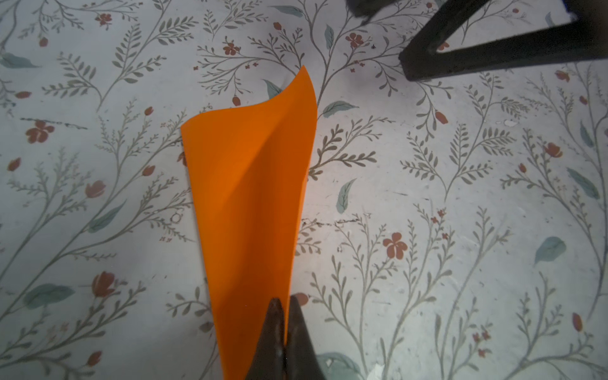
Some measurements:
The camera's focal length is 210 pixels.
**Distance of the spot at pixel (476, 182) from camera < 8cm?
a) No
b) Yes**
a

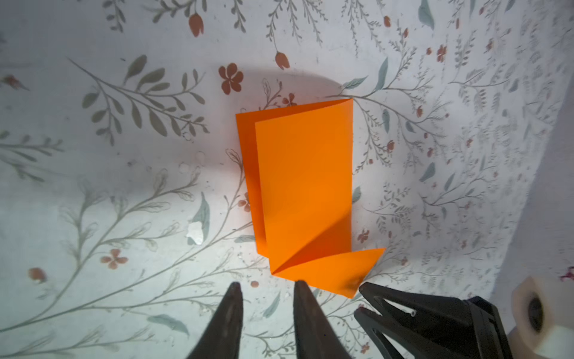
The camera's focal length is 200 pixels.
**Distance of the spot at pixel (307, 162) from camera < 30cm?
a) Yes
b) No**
a

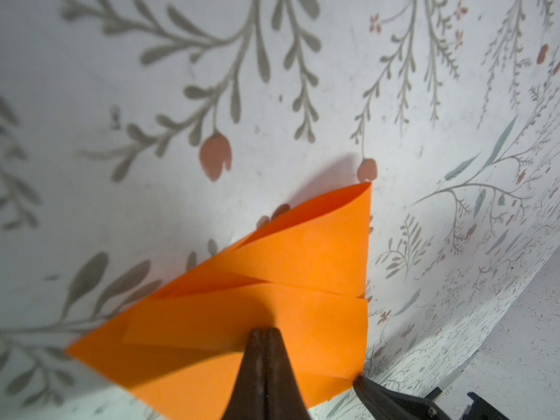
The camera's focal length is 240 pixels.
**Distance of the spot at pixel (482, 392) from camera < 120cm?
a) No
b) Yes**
b

